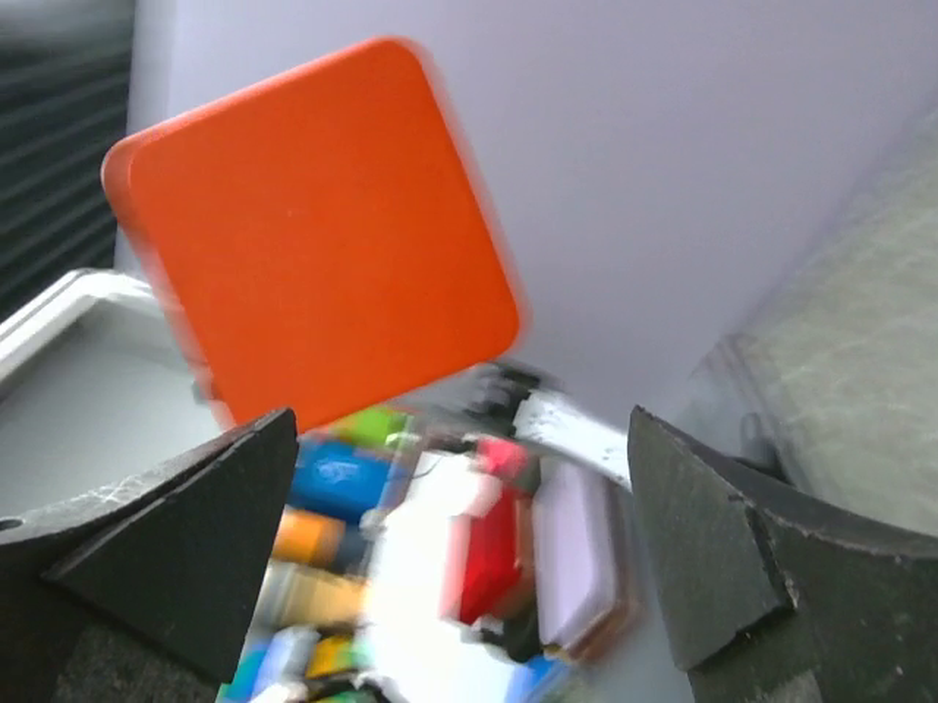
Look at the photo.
Width across the orange-red square lid at (308,213), please. Answer in centimeters. No need to be exact.
That'd be about 16 centimetres.

Could you estimate how far the orange-red square lid at (308,213) is from the camera? Answer in centimeters. No need to be exact.
It's 29 centimetres away.

